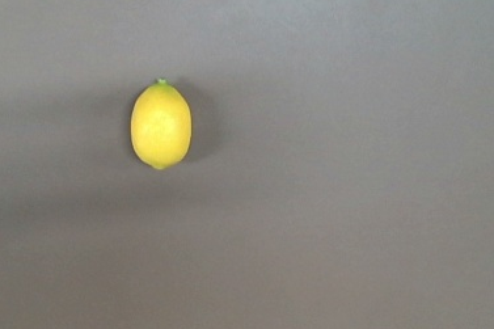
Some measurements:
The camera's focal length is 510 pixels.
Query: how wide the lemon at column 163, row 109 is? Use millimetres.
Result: Looks like 59 millimetres.
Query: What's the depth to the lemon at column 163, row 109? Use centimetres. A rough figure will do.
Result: 50 centimetres or so.
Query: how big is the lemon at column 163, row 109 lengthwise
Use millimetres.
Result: around 90 millimetres
